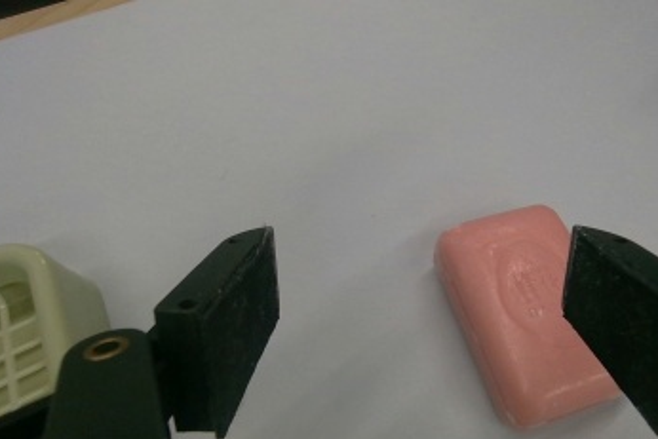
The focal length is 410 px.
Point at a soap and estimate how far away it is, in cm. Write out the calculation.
Location: (527, 314)
Endpoints: (490, 216), (558, 418)
Size in the image = √((558 − 490)² + (418 − 216)²) = 213 px
Actual size ≈ 7.5 cm
Depth = focal length × actual size ÷ size in the image = 410 × 7.5 ÷ 213 = 14.4 cm
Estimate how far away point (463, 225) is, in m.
0.166
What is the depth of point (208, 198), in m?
0.204
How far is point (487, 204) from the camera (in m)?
0.204
